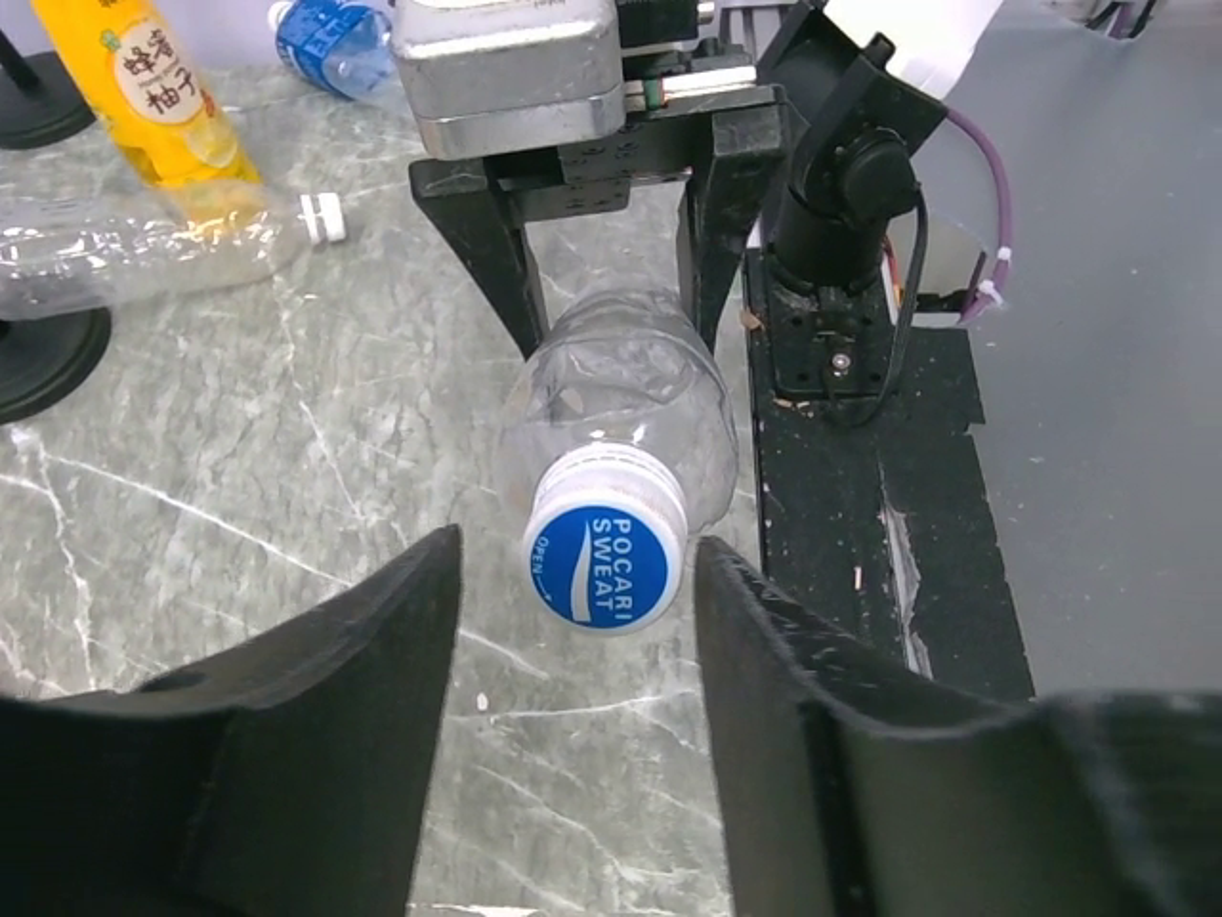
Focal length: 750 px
Input: Suppose the robot spins its wrist half a turn around the camera's viewing axis. Would the white cap at (x=604, y=539) then appear right or left of the yellow bottle at (x=121, y=52)?
Output: Left
Input: If a robot cleared objects in order of distance from the camera, nearest first, would the white cap at (x=604, y=539) be cleared before the yellow bottle at (x=121, y=52)?
Output: Yes
Input: After rotating the image 360 degrees, does the yellow bottle at (x=121, y=52) appear to the left of the white cap at (x=604, y=539)?
Output: Yes
Input: Suppose the yellow bottle at (x=121, y=52) and the white cap at (x=604, y=539) were aligned directly in front of the lens, one behind the other. Which would be hidden, the white cap at (x=604, y=539) or the yellow bottle at (x=121, y=52)?
Output: The yellow bottle
